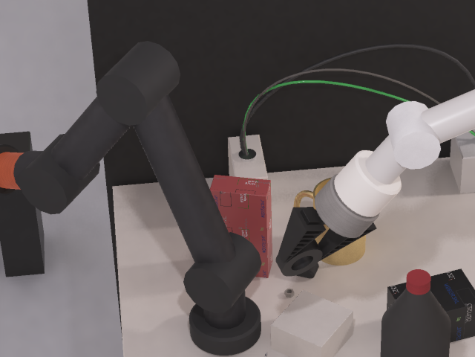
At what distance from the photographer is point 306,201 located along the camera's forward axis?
2657 mm

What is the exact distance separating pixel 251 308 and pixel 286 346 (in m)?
0.083

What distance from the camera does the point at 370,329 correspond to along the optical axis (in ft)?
7.949

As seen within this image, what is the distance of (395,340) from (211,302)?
354mm

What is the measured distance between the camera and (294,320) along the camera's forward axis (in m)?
2.374

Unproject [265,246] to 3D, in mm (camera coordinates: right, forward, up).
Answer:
(42, 2477, -102)

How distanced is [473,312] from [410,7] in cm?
49.4

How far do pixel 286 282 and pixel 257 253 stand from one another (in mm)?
165

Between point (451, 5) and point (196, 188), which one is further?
point (451, 5)

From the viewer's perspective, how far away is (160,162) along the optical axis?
224.0 centimetres

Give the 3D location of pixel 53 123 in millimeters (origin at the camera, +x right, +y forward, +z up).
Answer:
(-485, 4361, 146)

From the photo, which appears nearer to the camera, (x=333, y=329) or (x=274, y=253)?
(x=333, y=329)

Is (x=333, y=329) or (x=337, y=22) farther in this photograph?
(x=337, y=22)

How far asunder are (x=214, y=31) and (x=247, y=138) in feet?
0.657

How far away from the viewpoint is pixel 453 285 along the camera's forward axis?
7.859ft

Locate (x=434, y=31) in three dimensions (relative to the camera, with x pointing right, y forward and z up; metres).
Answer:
(0.308, 2.583, 0.229)

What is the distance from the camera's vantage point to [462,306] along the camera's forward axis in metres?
2.361

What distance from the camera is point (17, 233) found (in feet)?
12.501

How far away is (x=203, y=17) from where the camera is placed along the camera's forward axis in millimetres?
2524

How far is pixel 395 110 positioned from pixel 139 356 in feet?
1.976

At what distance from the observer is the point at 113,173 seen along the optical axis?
269.5cm
